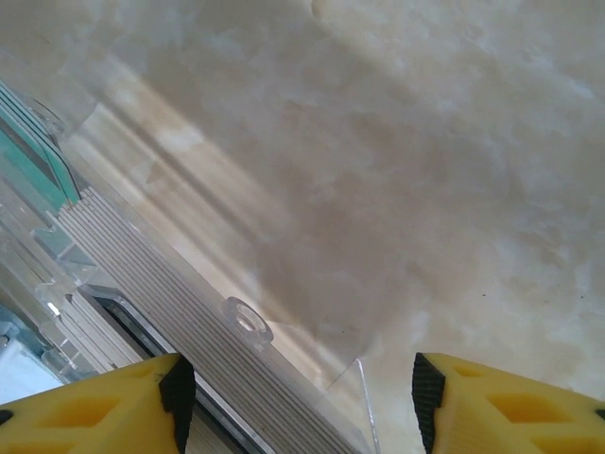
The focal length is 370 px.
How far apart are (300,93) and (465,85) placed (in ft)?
0.28

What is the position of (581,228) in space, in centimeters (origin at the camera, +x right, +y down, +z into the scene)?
(13.7, -0.1, 18.0)

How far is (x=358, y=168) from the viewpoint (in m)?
0.19

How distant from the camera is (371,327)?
0.613 feet

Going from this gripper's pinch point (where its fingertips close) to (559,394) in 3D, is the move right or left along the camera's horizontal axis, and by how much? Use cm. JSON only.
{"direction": "right", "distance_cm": 4.7}

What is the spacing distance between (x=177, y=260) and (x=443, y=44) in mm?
180

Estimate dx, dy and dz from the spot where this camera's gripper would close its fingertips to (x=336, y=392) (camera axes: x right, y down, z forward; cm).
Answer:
(1.6, 4.6, 9.3)

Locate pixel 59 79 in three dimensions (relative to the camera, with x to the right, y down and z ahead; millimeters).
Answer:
(-139, -86, 210)

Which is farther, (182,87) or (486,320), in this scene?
(182,87)

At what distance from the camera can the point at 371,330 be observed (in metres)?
0.19

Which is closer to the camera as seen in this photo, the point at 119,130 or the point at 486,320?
the point at 486,320

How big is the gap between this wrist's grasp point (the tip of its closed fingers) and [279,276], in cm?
10.1

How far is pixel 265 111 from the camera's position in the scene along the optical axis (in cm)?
19.8

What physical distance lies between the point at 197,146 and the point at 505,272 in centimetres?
17.1

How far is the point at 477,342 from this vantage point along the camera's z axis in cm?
18.2

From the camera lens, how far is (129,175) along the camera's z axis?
0.667 ft

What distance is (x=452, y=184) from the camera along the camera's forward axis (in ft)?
0.61

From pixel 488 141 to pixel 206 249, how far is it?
0.508 feet

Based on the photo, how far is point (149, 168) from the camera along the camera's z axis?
0.20 meters

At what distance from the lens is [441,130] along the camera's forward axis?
18.9 cm

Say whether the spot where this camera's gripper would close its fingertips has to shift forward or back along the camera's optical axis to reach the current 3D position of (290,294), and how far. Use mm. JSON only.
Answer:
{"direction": "forward", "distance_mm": 98}

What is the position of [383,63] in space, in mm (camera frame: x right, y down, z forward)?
(42, -87, 193)

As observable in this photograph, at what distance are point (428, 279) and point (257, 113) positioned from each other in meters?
0.12

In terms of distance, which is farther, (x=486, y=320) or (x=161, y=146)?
(x=161, y=146)
